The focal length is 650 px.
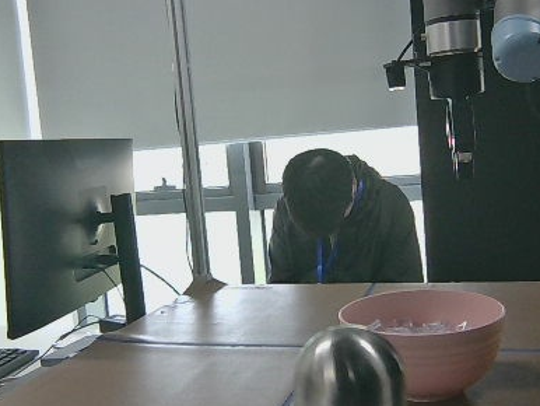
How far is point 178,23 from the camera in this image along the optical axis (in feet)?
4.817

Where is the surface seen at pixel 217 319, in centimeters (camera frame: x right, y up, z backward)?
(-9.4, -21.0, -118.1)

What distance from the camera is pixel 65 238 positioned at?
1231 millimetres

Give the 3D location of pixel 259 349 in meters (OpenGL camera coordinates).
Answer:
(-0.016, -0.223, -0.997)

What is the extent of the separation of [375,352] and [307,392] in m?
0.017

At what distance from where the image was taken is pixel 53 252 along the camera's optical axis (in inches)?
46.92

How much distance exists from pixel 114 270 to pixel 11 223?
35.7 centimetres

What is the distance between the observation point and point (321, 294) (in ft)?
4.263

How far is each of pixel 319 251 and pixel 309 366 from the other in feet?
6.098

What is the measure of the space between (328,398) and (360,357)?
0.011 metres

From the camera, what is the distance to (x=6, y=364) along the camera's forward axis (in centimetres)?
130.9

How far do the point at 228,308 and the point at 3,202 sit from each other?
17.41 inches

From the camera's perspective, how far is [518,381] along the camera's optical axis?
2.565 feet

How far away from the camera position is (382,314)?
34.37 inches

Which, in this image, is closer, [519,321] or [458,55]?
[458,55]

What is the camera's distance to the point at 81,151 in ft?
4.295

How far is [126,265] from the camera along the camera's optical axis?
131.0cm

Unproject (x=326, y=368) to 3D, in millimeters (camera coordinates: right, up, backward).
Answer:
(12, -35, -137)

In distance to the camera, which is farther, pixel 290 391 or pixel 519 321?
pixel 519 321

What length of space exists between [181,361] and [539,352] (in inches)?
20.02
